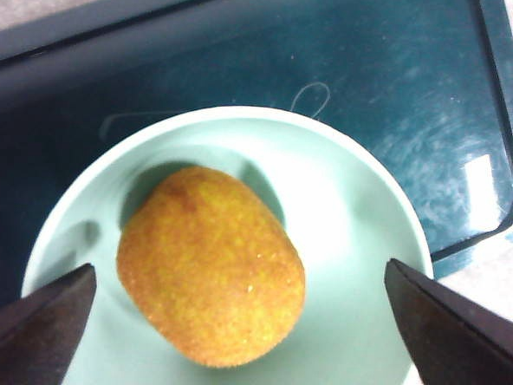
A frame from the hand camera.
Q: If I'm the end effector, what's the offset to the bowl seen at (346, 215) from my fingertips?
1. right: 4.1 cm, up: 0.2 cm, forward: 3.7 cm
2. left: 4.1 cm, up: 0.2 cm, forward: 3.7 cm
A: 1
